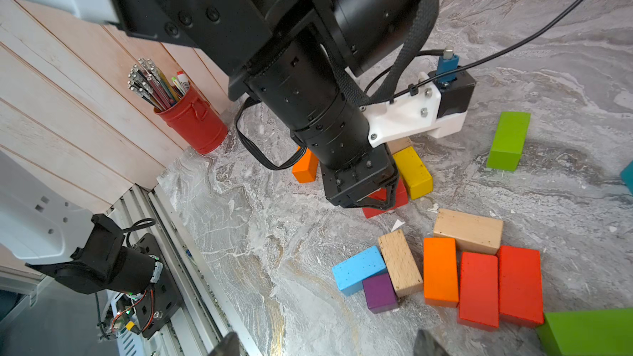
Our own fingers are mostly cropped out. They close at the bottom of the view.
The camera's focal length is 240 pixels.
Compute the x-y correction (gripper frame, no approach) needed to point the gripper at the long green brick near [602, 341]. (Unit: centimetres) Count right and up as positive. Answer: (20.1, -7.2)
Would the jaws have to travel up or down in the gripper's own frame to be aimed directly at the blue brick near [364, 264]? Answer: down
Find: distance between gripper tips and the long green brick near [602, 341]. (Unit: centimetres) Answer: 22.1
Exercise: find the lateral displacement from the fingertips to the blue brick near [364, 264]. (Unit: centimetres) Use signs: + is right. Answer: 3.9
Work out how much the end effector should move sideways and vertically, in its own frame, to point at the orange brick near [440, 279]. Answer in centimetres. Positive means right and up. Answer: (10.7, -7.3)
